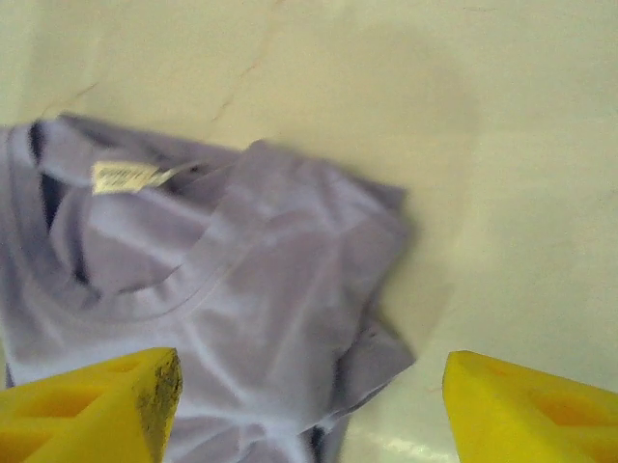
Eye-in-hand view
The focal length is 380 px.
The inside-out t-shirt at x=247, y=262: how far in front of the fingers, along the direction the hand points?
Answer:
Close to 7.4 cm.
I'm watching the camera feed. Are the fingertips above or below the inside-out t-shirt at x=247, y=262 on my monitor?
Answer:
In the 2D image, the fingertips are below the inside-out t-shirt at x=247, y=262.
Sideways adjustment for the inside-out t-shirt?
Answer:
Roughly 2.8 cm left for the inside-out t-shirt.
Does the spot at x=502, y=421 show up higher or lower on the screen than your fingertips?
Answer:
The spot at x=502, y=421 is lower in the photo.
